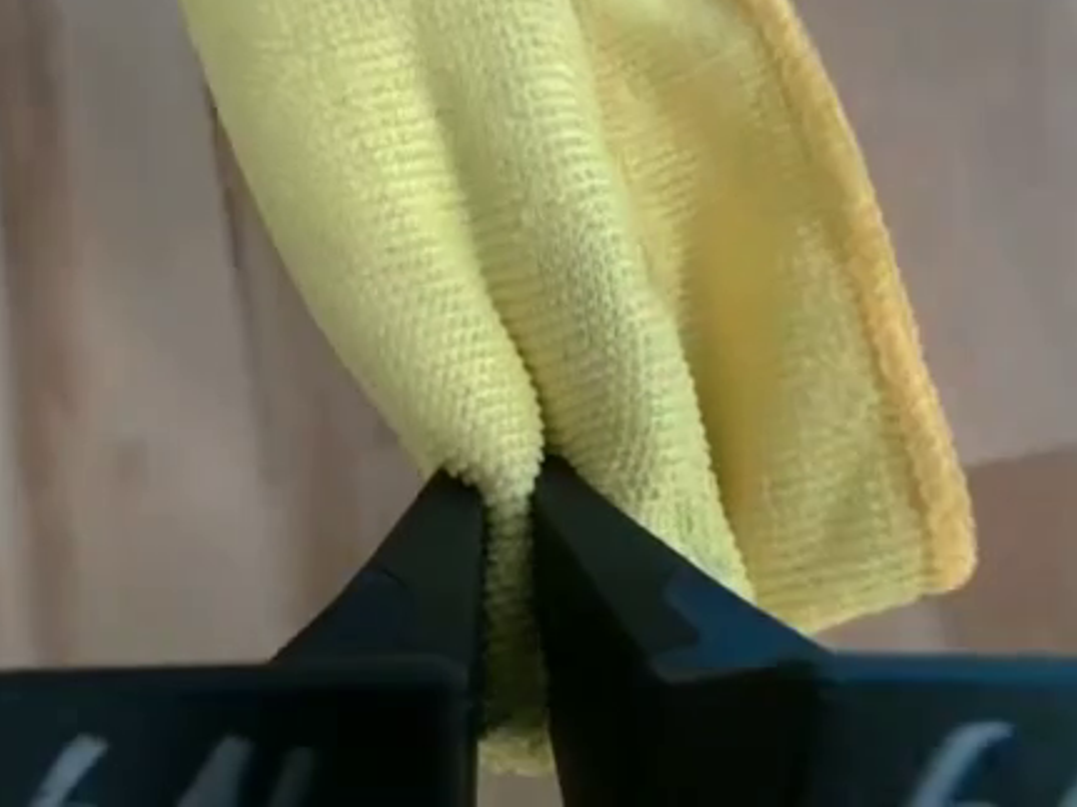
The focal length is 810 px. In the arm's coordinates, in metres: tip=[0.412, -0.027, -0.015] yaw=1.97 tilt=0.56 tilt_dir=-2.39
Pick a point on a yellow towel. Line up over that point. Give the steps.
Yellow towel: pixel (498, 420)
Where the gripper would land: (499, 498)
Gap right in the image: about 0.003 m
Gap up in the image: about 0.009 m
Image right, in the arm's axes = (cos(yaw), sin(yaw)) = (cos(1.97), sin(1.97)) = (-0.389, 0.921)
Image up, in the arm's axes = (-sin(yaw), cos(yaw)) = (-0.921, -0.389)
Move = gap right * image right + gap up * image up = 0.003 * (-0.389, 0.921) + 0.009 * (-0.921, -0.389) = (-0.009, -0.001) m
Goal = tip + move = (0.412, -0.027) + (-0.009, -0.001) = (0.403, -0.028) m
Distance to move = sqrt((-0.009)^2 + (-0.001)^2) = 0.009 m
Lined up before moving (within 0.02 m)? 0.009 < 0.02, so yes
